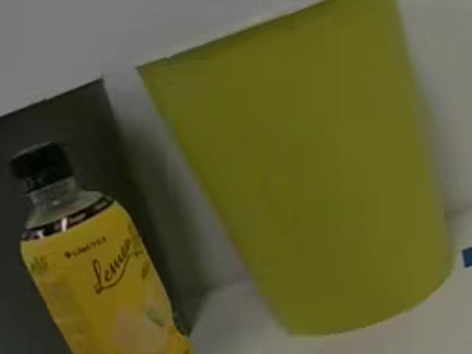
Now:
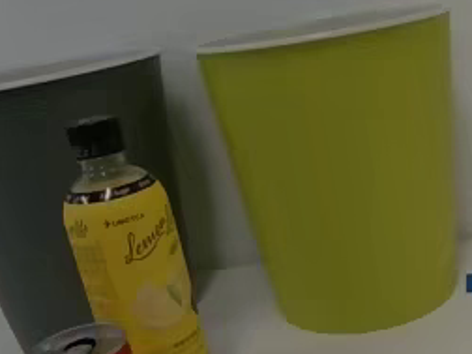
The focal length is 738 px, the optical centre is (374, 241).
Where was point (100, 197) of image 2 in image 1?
[55, 228]
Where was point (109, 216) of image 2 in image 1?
[69, 246]
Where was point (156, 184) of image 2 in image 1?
[114, 205]
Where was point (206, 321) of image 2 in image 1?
[202, 345]
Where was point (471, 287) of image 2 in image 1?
[468, 262]
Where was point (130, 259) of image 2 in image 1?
[99, 288]
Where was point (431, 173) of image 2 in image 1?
[404, 147]
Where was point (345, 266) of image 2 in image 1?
[333, 260]
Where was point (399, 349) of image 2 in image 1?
[405, 336]
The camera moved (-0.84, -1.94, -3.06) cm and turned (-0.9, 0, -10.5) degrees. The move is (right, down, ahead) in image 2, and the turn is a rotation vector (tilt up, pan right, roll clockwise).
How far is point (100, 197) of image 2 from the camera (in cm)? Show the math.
Match in image 1: (55, 228)
Lens distortion: small
With the camera's turn undone = (55, 228) rotated by (0.9, 0, 10.5) degrees = (63, 158)
Disparity in y = 158 − 197 = -39 px
Pixels from centre = 158 − 241 = -83 px
Depth = (focal length × move down − pixels from centre × move ahead) ÷ disparity = (738 × (-1.94) − (-83) × (-3.06)) ÷ (-39) = (-1431.72 − 253.98) ÷ (-39) = -1685.7 ÷ (-39) = 43.2 cm
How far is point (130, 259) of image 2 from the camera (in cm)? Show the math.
Match in image 1: (99, 288)
Lens distortion: small
With the camera's turn undone = (99, 288) rotated by (0.9, 0, 10.5) degrees = (96, 226)
Disparity in x = 96 − 130 = -34 px
Pixels from centre = 96 − 374 = -278 px
Depth = (focal length × move right − pixels from centre × move ahead) ÷ disparity = (738 × (-0.84) − (-278) × (-3.06)) ÷ (-34) = (-619.92 − 850.68) ÷ (-34) = -1470.6 ÷ (-34) = 43.3 cm
